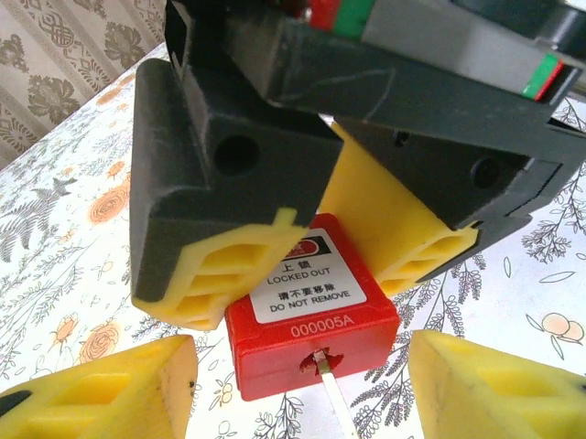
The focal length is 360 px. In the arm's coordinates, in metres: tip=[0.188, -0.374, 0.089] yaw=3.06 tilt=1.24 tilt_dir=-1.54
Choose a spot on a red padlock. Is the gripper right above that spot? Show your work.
Red padlock: pixel (311, 312)
Spot straight below the gripper: (303, 350)
Error right in the image ≈ 0.008 m
Error up in the image ≈ 0.001 m
Image right, in the arm's axes = (cos(yaw), sin(yaw)) = (cos(3.06), sin(3.06)) = (-0.997, 0.082)
Image up, in the arm's axes = (-sin(yaw), cos(yaw)) = (-0.082, -0.997)
Move = error right × image right + error up × image up = 0.008 × (-0.997, 0.082) + 0.001 × (-0.082, -0.997) = (-0.008, 0.000) m
Goal = tip + move = (0.188, -0.374) + (-0.008, 0.000) = (0.180, -0.374) m
Distance to move = √((-0.008)² + 0.000²) = 0.008 m
Lined up (within 0.02 m)? 0.008 < 0.02, so yes
